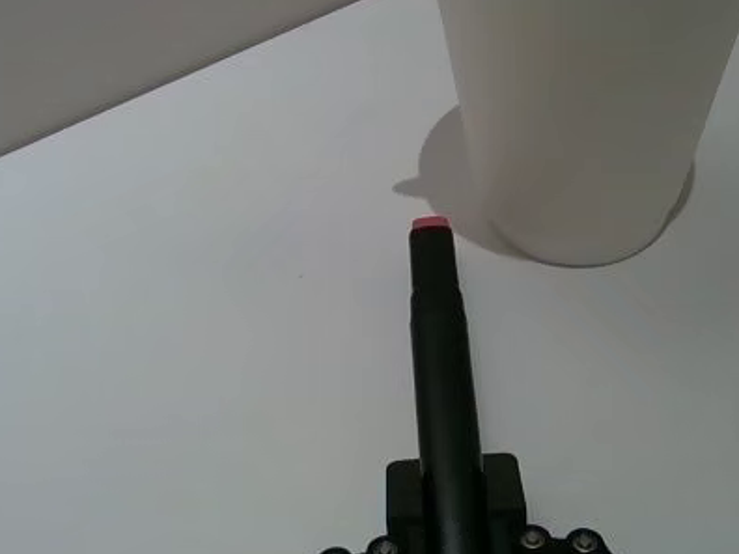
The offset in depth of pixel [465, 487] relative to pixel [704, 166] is -0.087 m.
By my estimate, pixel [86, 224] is 0.262 m from the camera.
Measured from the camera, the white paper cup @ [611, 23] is 0.146 m away.
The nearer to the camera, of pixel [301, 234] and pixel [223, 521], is pixel [223, 521].
